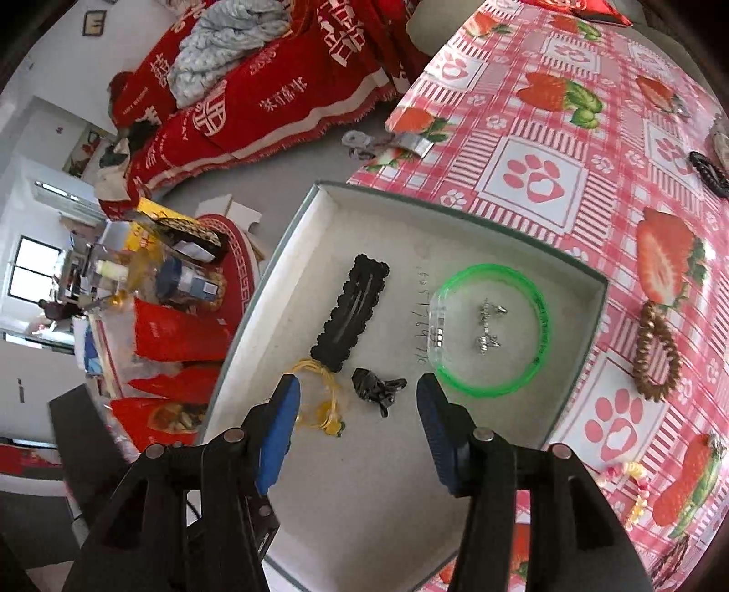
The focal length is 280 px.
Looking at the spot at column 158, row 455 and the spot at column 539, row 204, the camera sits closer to the spot at column 158, row 455.
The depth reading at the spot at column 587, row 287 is 114 mm.
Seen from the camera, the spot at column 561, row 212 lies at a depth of 145 mm.
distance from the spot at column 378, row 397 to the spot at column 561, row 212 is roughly 174 mm
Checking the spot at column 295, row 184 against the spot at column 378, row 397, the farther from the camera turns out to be the spot at column 295, row 184.
